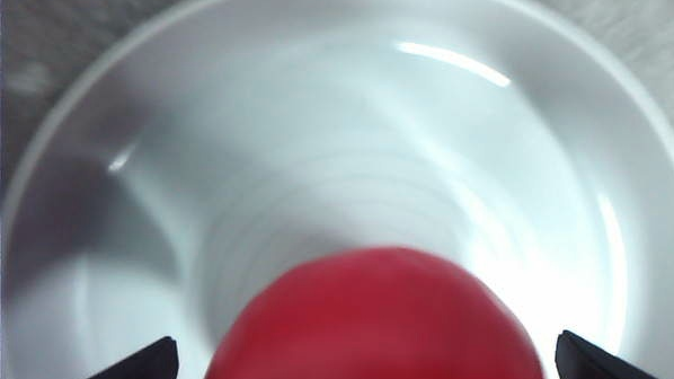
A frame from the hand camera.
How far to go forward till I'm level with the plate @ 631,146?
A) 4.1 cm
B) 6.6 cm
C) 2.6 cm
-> C
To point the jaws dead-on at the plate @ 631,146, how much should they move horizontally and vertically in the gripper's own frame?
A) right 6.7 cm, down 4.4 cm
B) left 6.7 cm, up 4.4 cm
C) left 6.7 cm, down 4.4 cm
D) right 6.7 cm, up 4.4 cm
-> D
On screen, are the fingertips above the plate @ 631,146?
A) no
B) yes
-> A
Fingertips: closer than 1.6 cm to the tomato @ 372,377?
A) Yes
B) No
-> B
